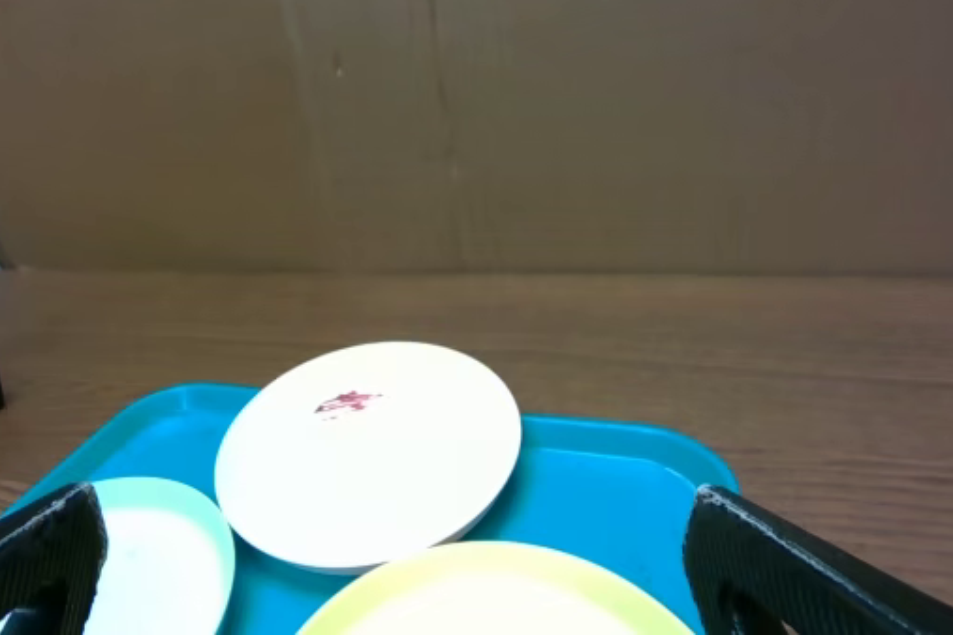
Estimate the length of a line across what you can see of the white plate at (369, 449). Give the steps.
Real size ≈ 18.2 cm
Opposite edges: (222, 506), (514, 402)
Apparent size = √((514 - 222)² + (506 - 402)²) = 310 px
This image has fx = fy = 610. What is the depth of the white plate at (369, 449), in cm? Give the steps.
Distance from the camera = focal length × real size / apparent size = 610 × 18.2 / 310 = 35.8 cm
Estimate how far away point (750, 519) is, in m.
0.08
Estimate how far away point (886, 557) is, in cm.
28.3
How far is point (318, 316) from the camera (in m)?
0.61
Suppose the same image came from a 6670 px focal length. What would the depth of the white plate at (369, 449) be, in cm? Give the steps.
Distance from the camera = focal length × real size / apparent size = 6670 × 18.2 / 310 = 391.6 cm
